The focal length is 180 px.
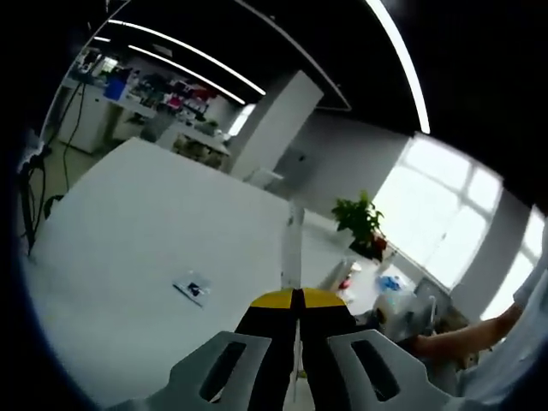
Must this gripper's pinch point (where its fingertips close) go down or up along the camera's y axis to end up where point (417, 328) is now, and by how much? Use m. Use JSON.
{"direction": "down", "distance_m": 0.086}

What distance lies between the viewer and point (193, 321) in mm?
198

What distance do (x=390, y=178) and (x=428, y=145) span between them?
0.884m

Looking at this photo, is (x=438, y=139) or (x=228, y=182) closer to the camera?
(x=228, y=182)

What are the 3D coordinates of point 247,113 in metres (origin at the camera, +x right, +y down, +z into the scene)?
(-1.269, -2.765, 4.508)

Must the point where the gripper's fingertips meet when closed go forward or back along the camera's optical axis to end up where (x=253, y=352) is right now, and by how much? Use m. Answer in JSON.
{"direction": "back", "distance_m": 0.077}

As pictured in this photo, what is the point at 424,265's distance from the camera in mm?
1808

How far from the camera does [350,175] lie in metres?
2.731

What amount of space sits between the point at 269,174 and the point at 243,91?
15.895 feet

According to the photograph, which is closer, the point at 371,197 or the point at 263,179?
the point at 263,179

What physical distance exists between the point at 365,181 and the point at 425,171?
0.964 meters

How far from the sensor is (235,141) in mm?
2760

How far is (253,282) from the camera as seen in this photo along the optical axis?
1.197 feet

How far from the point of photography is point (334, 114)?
3180 millimetres

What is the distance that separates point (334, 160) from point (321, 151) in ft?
1.131

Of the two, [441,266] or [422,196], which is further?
[422,196]

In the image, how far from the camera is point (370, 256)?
1273 millimetres

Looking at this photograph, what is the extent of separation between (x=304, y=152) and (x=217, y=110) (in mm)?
3412

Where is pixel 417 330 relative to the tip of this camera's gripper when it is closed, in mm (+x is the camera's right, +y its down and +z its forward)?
(151, 91, 15)

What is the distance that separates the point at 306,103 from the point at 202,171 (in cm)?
248.1

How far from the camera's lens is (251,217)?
69.8cm

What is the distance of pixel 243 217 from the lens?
662mm

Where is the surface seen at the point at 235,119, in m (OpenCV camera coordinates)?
(-1.717, -2.770, 4.807)

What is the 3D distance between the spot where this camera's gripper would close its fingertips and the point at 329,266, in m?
0.619

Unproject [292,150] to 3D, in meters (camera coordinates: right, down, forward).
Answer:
(0.013, -1.225, 3.528)

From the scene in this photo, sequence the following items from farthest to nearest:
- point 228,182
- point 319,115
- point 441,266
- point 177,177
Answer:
point 319,115 → point 441,266 → point 228,182 → point 177,177

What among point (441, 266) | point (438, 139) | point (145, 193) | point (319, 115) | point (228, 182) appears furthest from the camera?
point (319, 115)
